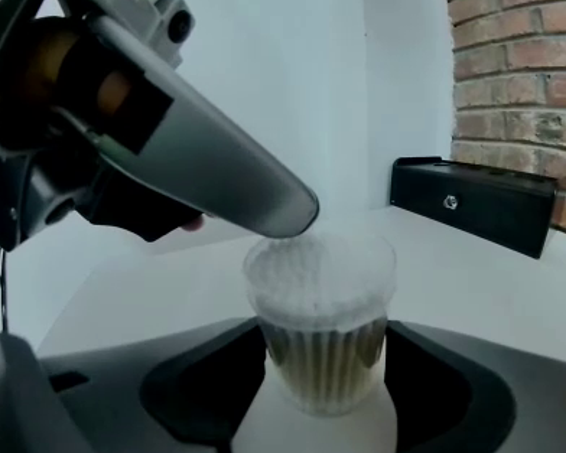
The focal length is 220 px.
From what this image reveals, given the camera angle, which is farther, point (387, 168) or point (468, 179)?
point (387, 168)

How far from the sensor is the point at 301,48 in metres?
0.259

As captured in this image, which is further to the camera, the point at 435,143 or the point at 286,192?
the point at 435,143

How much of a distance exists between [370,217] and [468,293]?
0.641ft

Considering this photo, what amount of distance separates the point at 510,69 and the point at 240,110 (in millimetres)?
433

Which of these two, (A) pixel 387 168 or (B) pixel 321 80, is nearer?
(B) pixel 321 80

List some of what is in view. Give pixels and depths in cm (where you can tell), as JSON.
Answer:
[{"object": "cotton swab container", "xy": [322, 352], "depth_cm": 6.8}, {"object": "lid", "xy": [322, 270]}]

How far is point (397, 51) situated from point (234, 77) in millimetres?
274

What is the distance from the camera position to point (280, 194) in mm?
76

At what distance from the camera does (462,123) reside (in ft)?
0.980

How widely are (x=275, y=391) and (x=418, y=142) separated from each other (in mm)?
421

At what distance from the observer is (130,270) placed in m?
0.256

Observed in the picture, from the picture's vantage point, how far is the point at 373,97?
0.297m

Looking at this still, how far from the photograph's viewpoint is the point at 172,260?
0.270 metres

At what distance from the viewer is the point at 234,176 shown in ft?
0.220

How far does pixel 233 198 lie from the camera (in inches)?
2.79

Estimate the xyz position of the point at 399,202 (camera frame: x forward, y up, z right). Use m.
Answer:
(0.331, 0.040, 0.195)

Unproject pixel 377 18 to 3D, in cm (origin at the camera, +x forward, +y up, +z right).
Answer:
(24.8, 34.6, 13.8)
